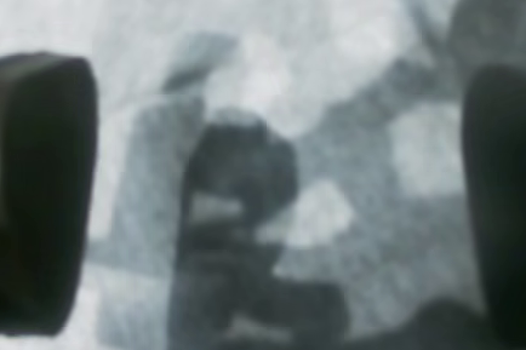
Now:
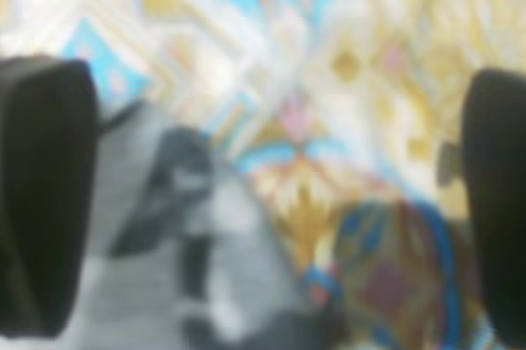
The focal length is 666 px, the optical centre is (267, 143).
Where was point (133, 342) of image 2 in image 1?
[173, 97]
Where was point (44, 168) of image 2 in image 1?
on the gripper
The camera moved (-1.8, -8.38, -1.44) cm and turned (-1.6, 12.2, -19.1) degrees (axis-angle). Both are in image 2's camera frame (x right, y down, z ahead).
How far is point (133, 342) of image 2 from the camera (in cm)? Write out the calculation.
Same point in image 1: (173, 97)
Lens distortion: small
Without the rotation = (173, 97) rotated by (1.6, -12.2, 19.1) degrees = (49, 22)
Disparity in y = 22 − 342 = -320 px
Pixels from centre = 22 − 143 = -121 px
Depth = (focal length × move down − pixels from centre × move ahead) / disparity = (666 × (-8.38) − (-121) × (-1.44)) / (-320) = (-5581.08 − 174.24) / (-320) = -5755.32 / (-320) = 18.0 cm
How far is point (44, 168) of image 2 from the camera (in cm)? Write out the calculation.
Same point in image 1: it moves with the camera, so can't triangulate
Depth by eye ≈ 8.6 cm
